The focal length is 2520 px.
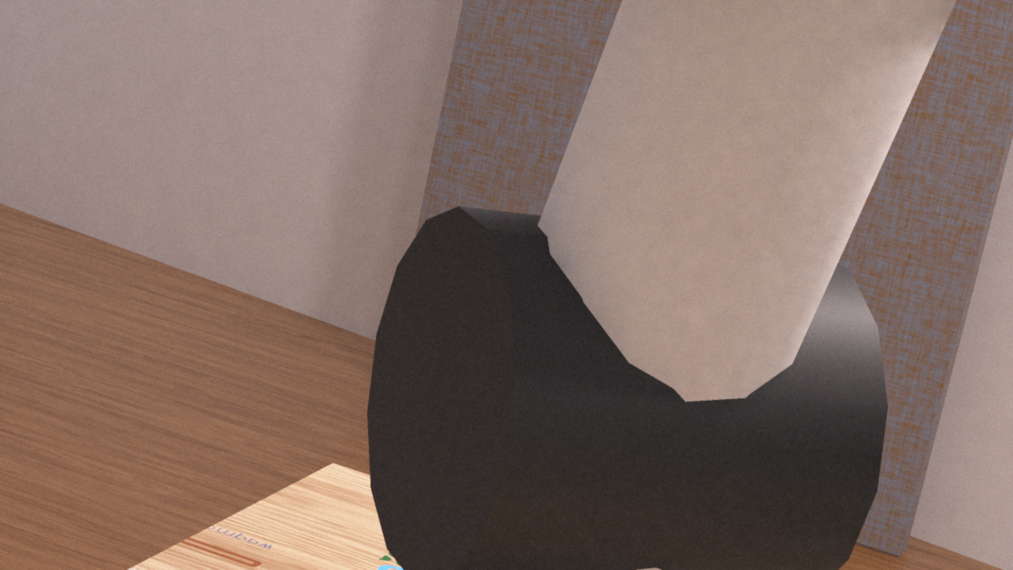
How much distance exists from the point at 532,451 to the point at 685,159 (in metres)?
0.081

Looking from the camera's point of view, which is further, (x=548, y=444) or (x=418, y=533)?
(x=418, y=533)

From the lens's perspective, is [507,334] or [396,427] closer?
[507,334]

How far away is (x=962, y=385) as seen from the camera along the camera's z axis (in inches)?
154.35

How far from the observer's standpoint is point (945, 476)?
395.1cm

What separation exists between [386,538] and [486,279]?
88mm

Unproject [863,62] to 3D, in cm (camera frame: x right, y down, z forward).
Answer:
(8.4, -5.2, 58.9)

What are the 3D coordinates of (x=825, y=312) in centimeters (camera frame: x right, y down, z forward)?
(8.4, 0.7, 66.4)

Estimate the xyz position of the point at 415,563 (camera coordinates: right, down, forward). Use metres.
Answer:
(-0.024, 0.073, 0.663)

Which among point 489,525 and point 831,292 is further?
point 831,292

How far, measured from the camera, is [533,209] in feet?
13.102

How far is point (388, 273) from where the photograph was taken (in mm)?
4427

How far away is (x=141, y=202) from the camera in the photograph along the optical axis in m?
4.682

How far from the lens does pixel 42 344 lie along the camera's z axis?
13.210 feet

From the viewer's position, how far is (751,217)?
0.608 m

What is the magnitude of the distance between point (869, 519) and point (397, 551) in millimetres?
3266

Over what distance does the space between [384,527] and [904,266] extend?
10.415 ft

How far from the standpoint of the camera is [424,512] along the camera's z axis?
0.660 metres

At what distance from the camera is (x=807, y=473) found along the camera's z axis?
651mm

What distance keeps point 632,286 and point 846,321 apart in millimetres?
72

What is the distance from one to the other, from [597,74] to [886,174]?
3.201 meters
